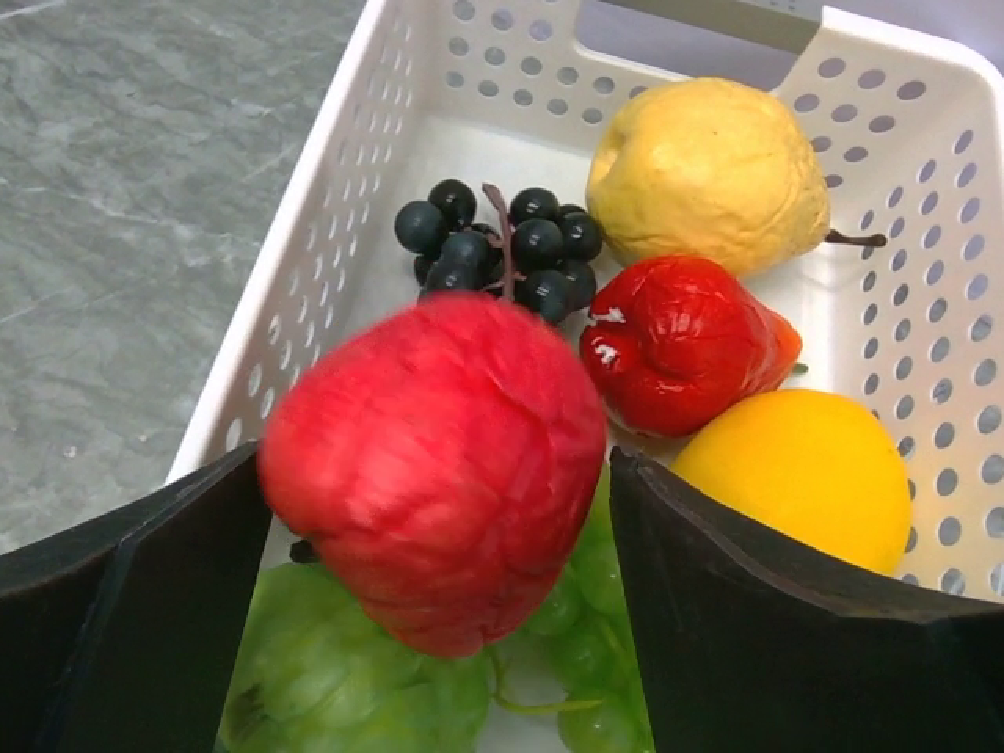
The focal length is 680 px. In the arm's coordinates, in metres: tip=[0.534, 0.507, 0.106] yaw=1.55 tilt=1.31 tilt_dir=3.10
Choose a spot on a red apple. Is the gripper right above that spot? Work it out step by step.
Red apple: at (438, 455)
Spot straight below the gripper: (437, 458)
Error right in the image ≈ -0.002 m
Error up in the image ≈ -0.010 m
Image right, in the arm's axes = (cos(yaw), sin(yaw)) = (cos(1.55), sin(1.55)) = (0.021, 1.000)
Image up, in the arm's axes = (-sin(yaw), cos(yaw)) = (-1.000, 0.021)
Move = error right · image right + error up · image up = -0.002 · (0.021, 1.000) + (-0.010) · (-1.000, 0.021) = (0.010, -0.002) m
Goal = tip + move = (0.534, 0.507) + (0.010, -0.002) = (0.544, 0.505) m
Length of the move = √(0.010² + (-0.002)²) = 0.010 m
Lined up (within 0.02 m)? 0.010 < 0.02, so yes
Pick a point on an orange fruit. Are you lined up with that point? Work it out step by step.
Orange fruit: at (807, 471)
Spot straight below the gripper: (437, 458)
Error right in the image ≈ 0.106 m
Error up in the image ≈ 0.010 m
Image right, in the arm's axes = (cos(yaw), sin(yaw)) = (cos(1.55), sin(1.55)) = (0.021, 1.000)
Image up, in the arm's axes = (-sin(yaw), cos(yaw)) = (-1.000, 0.021)
Move = error right · image right + error up · image up = 0.106 · (0.021, 1.000) + 0.010 · (-1.000, 0.021) = (-0.008, 0.106) m
Goal = tip + move = (0.534, 0.507) + (-0.008, 0.106) = (0.526, 0.613) m
Length of the move = √((-0.008)² + 0.106²) = 0.106 m
Lined up (within 0.02 m)? 0.106 ≥ 0.02, so no
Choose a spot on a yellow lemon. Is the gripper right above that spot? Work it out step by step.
Yellow lemon: at (705, 165)
Spot straight below the gripper: (437, 458)
Error right in the image ≈ 0.086 m
Error up in the image ≈ 0.109 m
Image right, in the arm's axes = (cos(yaw), sin(yaw)) = (cos(1.55), sin(1.55)) = (0.021, 1.000)
Image up, in the arm's axes = (-sin(yaw), cos(yaw)) = (-1.000, 0.021)
Move = error right · image right + error up · image up = 0.086 · (0.021, 1.000) + 0.109 · (-1.000, 0.021) = (-0.107, 0.088) m
Goal = tip + move = (0.534, 0.507) + (-0.107, 0.088) = (0.427, 0.595) m
Length of the move = √((-0.107)² + 0.088²) = 0.139 m
Lined up (within 0.02 m)? 0.139 ≥ 0.02, so no
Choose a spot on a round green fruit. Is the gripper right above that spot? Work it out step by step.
Round green fruit: at (320, 675)
Spot straight below the gripper: (437, 458)
Error right in the image ≈ -0.022 m
Error up in the image ≈ -0.043 m
Image right, in the arm's axes = (cos(yaw), sin(yaw)) = (cos(1.55), sin(1.55)) = (0.021, 1.000)
Image up, in the arm's axes = (-sin(yaw), cos(yaw)) = (-1.000, 0.021)
Move = error right · image right + error up · image up = -0.022 · (0.021, 1.000) + (-0.043) · (-1.000, 0.021) = (0.043, -0.023) m
Goal = tip + move = (0.534, 0.507) + (0.043, -0.023) = (0.577, 0.484) m
Length of the move = √(0.043² + (-0.023)²) = 0.049 m
Lined up (within 0.02 m)? 0.049 ≥ 0.02, so no
